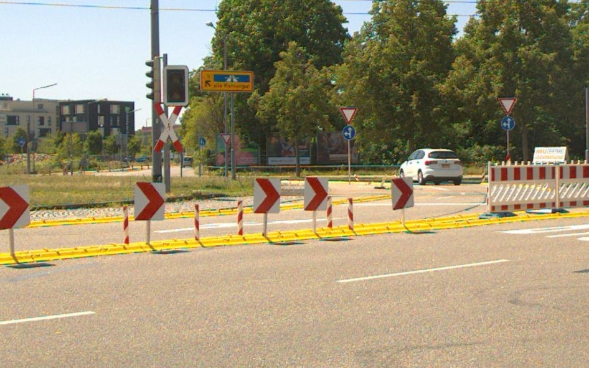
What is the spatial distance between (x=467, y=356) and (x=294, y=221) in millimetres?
11967

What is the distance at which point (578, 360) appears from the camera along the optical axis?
702 centimetres

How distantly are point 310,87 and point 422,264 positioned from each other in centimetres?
5531

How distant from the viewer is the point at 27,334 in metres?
7.98

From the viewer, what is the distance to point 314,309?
9114 mm

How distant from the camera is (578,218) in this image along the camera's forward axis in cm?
1914

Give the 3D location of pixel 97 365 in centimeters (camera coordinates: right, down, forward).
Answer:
(-132, 117, 694)

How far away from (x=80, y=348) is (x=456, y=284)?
437 centimetres

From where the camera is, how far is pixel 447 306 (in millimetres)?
9209

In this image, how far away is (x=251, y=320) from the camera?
8.52 meters

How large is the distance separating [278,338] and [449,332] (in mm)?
1357

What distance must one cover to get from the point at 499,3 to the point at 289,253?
45613 millimetres

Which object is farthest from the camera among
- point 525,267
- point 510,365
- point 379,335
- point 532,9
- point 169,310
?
point 532,9

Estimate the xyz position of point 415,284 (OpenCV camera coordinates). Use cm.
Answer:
(128, 102, 1061)

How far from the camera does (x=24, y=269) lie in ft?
40.4

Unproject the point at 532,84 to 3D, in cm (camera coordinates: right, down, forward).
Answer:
(1311, -518, 5451)

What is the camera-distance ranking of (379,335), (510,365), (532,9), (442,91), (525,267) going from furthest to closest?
(442,91) > (532,9) > (525,267) > (379,335) > (510,365)

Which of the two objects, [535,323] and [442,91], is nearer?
[535,323]

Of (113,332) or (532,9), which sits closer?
(113,332)

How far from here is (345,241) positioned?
15528 millimetres

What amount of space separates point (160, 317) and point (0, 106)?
45.0 metres

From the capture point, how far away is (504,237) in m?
15.7

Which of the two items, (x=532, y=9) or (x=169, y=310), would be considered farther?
(x=532, y=9)
